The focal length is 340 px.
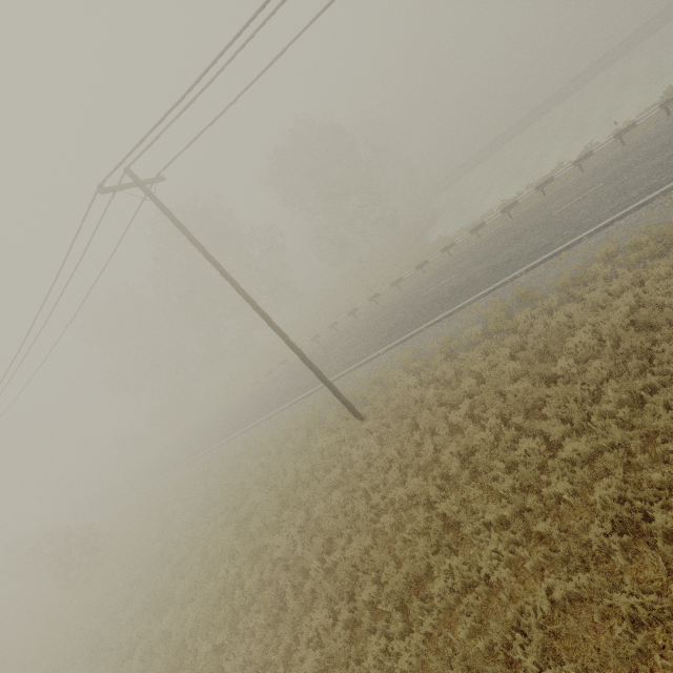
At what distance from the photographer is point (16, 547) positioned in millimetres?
32688

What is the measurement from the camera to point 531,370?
400 inches

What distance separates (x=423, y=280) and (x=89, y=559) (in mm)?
27258

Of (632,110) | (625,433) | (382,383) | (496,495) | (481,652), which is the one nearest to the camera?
(481,652)

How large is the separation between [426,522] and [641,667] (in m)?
3.96

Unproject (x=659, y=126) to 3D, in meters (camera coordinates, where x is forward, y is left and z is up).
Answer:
(16.39, -15.75, 10.22)

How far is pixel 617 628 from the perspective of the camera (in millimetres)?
4902

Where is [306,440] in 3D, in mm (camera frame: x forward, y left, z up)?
(15914, 1417, -4899)

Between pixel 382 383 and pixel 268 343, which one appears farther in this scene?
pixel 268 343

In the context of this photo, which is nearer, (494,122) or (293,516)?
(293,516)

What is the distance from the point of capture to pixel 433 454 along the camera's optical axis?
10.0m

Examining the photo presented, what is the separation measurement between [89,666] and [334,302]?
2920 cm

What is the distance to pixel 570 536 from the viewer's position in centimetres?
584

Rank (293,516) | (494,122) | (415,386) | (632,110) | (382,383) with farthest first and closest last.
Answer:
(494,122), (632,110), (382,383), (415,386), (293,516)

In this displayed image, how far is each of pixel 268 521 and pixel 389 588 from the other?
21.9 ft

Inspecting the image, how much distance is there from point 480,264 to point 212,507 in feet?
61.0

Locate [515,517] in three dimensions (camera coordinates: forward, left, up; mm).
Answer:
(7223, -3848, -3893)

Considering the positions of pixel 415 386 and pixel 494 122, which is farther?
pixel 494 122

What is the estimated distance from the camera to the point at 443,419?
10883 millimetres

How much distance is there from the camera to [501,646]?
584 centimetres

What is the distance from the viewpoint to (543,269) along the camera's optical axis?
45.4ft

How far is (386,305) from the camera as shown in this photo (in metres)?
23.1

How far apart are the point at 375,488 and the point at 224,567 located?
21.3ft
